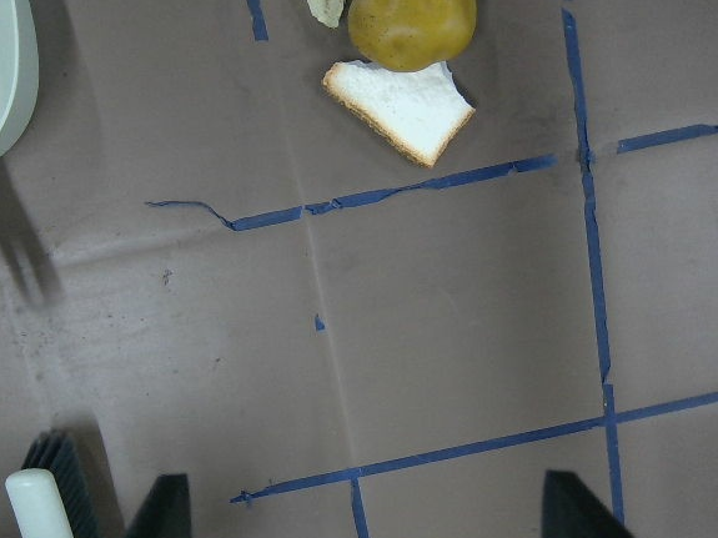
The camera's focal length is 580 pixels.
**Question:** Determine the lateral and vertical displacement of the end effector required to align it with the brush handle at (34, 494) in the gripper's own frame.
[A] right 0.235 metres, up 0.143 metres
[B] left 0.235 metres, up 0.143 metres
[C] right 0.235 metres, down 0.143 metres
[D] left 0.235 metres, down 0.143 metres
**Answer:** D

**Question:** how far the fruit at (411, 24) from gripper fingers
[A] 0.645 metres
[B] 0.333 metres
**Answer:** B

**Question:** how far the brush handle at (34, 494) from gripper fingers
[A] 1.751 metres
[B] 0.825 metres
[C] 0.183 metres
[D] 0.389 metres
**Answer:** D

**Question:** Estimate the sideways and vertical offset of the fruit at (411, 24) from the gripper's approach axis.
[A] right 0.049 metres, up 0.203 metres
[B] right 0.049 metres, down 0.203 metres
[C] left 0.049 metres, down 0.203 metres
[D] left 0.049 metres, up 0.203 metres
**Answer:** A

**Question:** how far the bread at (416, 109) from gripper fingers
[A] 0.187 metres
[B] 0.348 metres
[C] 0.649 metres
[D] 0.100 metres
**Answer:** B

